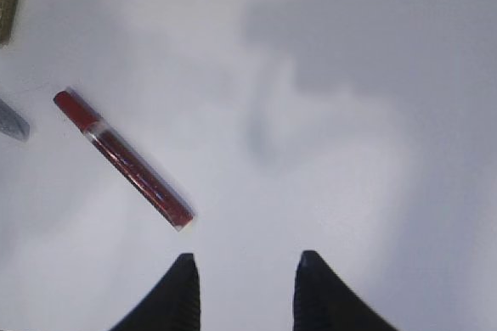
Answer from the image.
does the gripper's pointing line pass within 0.05 m of the red pen near (x=123, y=158)
(Y/N) -> N.
Find the offset of the gold pen near (x=2, y=15) from the fingertip point, expressed in the gripper frame. Reply in plain English. -> In the end effector's own frame, reaching the gold pen near (x=2, y=15) takes a move of 0.168 m left, 0.054 m up and 0.226 m forward.
distance from camera to the red pen near (x=123, y=158)? Reply in plain English. -> From the lens, the red pen near (x=123, y=158) is about 0.295 m away.
need to line the fingers up with the silver pen near (x=1, y=112), which way, left or right? Reply in plain English. -> To grasp the silver pen near (x=1, y=112), the jaws have to slide left.
What distance along the pointing axis separates the jaws from the silver pen near (x=1, y=112)? Reply in plain English. -> Measured along the approach axis, the fingertips are short of the silver pen near (x=1, y=112) by 0.220 m.
